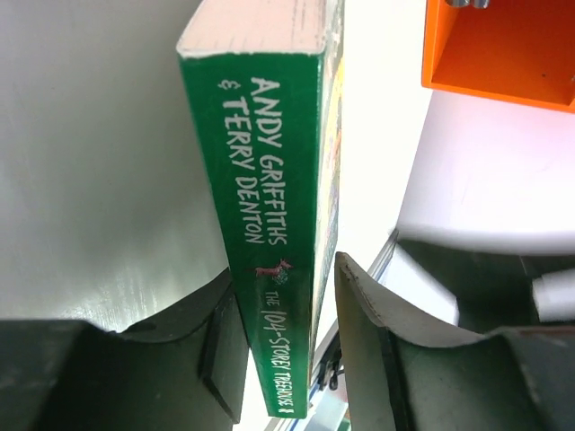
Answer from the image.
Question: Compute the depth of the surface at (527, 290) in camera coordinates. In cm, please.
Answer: The surface at (527, 290) sits about 21.3 centimetres away.

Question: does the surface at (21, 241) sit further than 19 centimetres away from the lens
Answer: No.

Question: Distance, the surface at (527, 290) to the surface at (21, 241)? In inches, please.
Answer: That's roughly 9.8 inches.

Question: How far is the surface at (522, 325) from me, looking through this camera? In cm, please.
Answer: Approximately 21.0 centimetres.

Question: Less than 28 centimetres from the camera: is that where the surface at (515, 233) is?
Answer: No.

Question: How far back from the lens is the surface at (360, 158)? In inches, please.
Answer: About 13.4 inches from the camera.

